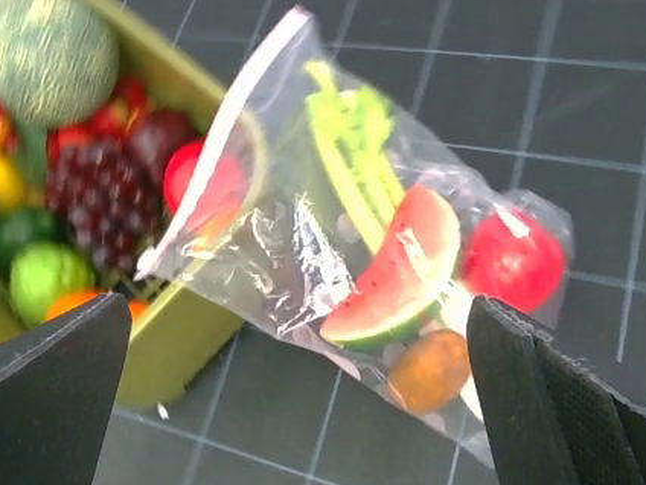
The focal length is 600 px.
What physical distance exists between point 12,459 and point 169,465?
471mm

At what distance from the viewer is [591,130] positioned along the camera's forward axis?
546 mm

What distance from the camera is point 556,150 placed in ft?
1.795

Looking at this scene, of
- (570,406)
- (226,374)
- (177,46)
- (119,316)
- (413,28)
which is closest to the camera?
(570,406)

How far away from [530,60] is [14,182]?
0.528 metres

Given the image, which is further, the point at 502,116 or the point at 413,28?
the point at 413,28

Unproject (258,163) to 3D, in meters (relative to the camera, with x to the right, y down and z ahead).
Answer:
(-0.045, -0.054, 0.407)

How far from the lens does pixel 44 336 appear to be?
0.108 meters

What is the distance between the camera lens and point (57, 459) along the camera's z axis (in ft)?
0.352

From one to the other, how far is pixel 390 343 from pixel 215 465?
214 mm

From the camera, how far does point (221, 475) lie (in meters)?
0.509

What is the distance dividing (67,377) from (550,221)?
0.461 m

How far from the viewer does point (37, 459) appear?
99 mm

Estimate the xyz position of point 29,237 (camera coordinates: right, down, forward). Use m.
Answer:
(-0.281, -0.005, 0.560)

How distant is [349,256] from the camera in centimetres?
42.3

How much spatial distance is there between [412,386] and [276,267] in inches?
4.99

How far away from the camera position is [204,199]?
0.391 meters

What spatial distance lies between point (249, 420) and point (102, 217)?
0.226 m

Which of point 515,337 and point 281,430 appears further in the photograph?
point 281,430

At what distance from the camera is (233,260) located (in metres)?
0.401

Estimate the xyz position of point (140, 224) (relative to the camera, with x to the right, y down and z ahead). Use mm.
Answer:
(-168, -16, 546)

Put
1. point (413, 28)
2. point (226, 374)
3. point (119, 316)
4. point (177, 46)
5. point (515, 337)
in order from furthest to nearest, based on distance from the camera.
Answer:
point (177, 46) → point (413, 28) → point (226, 374) → point (119, 316) → point (515, 337)

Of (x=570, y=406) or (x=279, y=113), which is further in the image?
(x=279, y=113)
